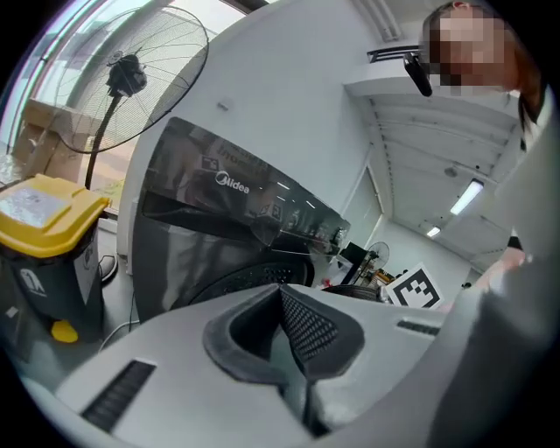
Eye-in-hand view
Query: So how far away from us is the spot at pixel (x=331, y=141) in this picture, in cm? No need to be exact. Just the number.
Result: 127
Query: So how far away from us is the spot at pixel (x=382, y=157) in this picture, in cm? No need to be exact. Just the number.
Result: 206
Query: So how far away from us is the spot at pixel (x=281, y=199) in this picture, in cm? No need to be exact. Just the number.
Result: 22
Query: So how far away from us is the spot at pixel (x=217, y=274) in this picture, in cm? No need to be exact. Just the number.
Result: 22
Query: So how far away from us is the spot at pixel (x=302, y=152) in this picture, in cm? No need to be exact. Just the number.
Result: 113
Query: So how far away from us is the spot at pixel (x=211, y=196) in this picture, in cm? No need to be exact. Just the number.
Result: 15
